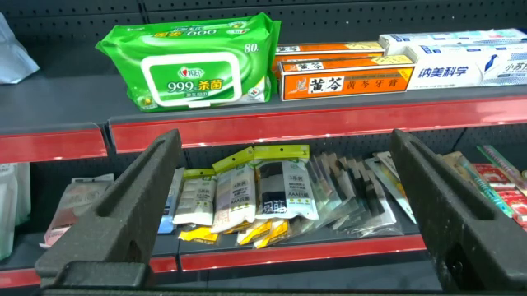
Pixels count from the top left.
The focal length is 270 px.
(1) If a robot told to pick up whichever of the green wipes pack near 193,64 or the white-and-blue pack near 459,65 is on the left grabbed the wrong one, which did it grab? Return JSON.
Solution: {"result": "the white-and-blue pack"}
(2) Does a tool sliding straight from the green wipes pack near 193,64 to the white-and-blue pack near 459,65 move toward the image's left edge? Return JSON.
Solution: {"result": "no"}
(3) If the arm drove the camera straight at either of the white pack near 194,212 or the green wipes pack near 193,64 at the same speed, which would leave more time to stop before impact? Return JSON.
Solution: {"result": "the white pack"}
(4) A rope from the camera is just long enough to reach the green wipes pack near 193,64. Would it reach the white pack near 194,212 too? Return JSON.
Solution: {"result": "no"}
